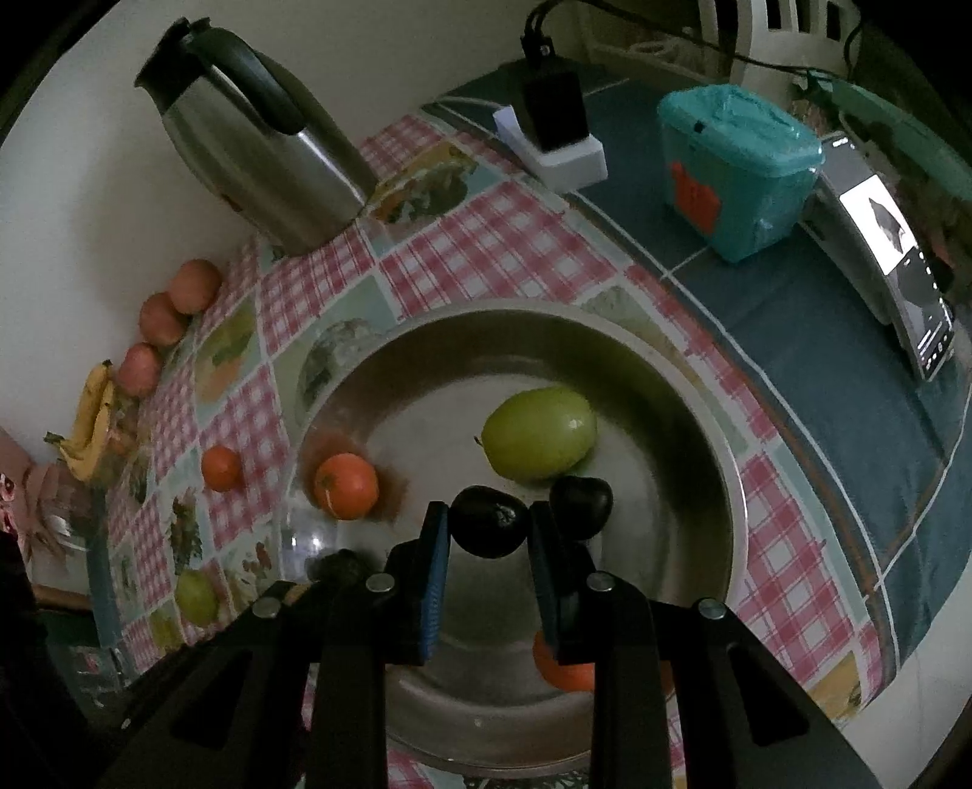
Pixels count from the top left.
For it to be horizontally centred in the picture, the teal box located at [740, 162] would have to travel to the left.
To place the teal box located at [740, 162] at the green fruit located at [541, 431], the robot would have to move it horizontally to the left in the image.
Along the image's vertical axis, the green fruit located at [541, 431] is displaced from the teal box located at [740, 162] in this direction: down.
